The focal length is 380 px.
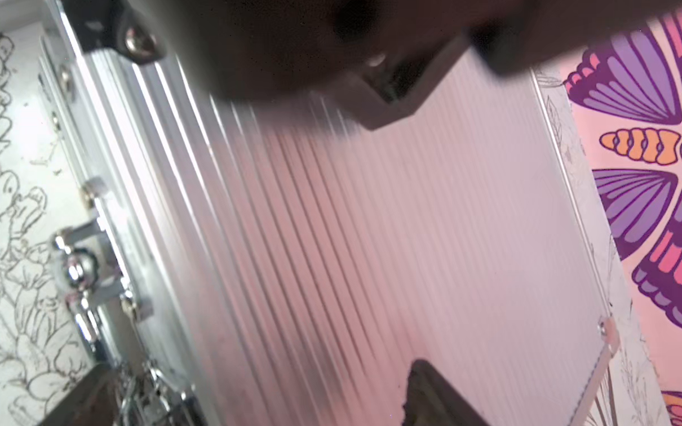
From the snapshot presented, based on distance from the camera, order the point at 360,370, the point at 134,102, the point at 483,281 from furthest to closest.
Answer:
the point at 483,281 > the point at 360,370 > the point at 134,102

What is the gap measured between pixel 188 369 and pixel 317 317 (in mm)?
36

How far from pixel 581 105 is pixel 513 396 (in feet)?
1.188

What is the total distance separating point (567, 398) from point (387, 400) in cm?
11.8

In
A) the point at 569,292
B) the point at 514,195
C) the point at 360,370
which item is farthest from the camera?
the point at 569,292

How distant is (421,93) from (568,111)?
361mm

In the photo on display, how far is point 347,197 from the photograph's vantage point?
117 millimetres

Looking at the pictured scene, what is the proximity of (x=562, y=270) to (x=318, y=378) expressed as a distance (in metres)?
0.152

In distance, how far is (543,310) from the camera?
195 mm

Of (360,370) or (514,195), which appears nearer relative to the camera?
(360,370)

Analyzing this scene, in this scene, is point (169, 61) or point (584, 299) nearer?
point (169, 61)

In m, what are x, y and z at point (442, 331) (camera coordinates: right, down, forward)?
(0.032, 0.037, 0.144)

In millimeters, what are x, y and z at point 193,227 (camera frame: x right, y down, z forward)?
(-34, 3, 83)

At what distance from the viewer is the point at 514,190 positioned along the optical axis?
0.186 meters

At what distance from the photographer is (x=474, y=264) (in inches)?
6.31

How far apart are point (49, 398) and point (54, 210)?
5.7 cm

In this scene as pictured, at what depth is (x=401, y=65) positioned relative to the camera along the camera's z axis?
0.339ft

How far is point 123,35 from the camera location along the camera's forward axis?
2.85 inches

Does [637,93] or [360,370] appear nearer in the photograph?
[360,370]

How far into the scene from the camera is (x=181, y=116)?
0.082 meters

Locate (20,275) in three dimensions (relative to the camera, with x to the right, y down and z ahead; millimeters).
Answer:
(-103, 20, 107)

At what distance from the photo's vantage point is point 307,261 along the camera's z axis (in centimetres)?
10.5

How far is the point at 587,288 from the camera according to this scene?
22.7 cm
